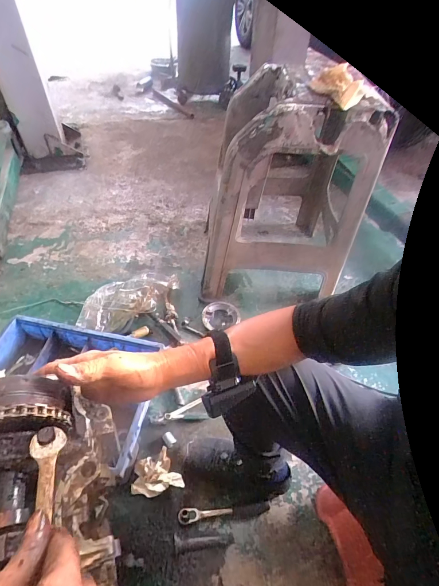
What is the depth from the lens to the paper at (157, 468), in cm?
72.4
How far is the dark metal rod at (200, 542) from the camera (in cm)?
66.1
